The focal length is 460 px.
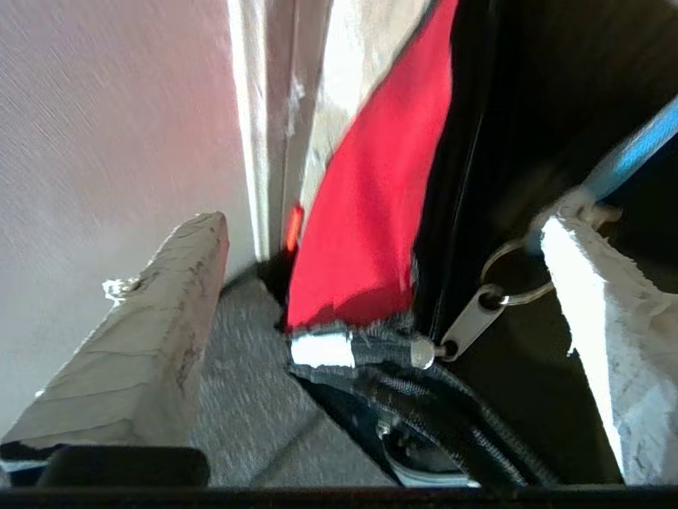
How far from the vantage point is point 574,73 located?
0.21 m

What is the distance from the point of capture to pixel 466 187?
167mm

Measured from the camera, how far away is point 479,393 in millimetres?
138

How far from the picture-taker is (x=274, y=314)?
2.535 ft

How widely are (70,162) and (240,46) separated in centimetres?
13.6

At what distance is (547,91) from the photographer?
22.8cm

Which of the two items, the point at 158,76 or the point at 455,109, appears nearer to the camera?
the point at 455,109

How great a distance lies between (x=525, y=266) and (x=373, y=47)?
234 mm

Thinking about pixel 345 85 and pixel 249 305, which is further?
pixel 249 305

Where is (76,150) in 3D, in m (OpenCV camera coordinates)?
(-0.165, -0.065, 0.286)

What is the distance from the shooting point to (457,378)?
0.457 feet

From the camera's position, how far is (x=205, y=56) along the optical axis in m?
0.30

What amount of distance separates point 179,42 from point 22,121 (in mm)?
98

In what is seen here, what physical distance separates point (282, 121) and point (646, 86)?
298mm

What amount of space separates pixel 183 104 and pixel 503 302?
27.1 centimetres

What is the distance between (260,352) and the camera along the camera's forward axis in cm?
75.3

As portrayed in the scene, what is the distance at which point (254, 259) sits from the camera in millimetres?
758

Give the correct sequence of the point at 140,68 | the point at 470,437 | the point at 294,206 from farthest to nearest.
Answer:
the point at 294,206 > the point at 140,68 > the point at 470,437

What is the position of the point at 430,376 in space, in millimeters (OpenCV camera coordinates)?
(30, 39, 145)

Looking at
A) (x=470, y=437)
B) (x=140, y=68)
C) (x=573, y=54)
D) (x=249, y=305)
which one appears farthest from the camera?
(x=249, y=305)

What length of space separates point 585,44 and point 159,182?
31.9 cm

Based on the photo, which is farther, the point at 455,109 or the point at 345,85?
the point at 345,85

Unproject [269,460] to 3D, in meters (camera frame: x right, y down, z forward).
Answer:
(-0.108, 0.320, 0.700)
